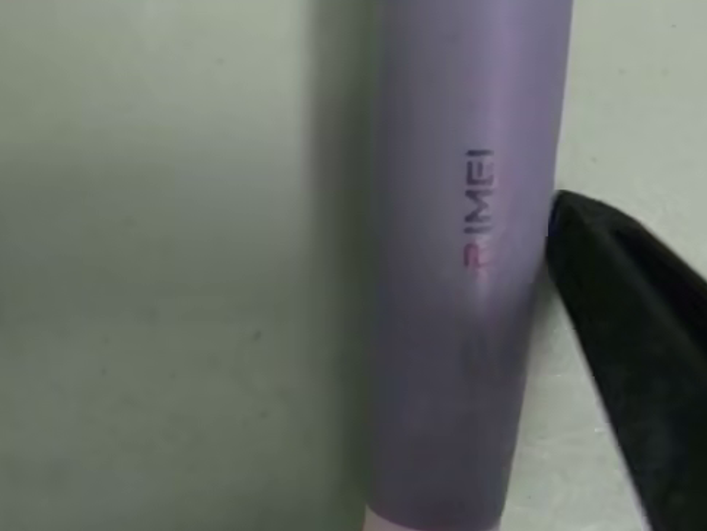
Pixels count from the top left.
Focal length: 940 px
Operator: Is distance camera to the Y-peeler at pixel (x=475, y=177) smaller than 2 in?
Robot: No
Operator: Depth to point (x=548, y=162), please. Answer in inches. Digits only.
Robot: 4.7
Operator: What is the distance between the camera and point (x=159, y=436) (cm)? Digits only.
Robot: 12.9
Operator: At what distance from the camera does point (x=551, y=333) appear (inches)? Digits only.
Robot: 5.5
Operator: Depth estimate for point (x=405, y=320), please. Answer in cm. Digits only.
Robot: 11.9
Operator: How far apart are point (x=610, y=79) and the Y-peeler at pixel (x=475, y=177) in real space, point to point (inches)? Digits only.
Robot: 1.4
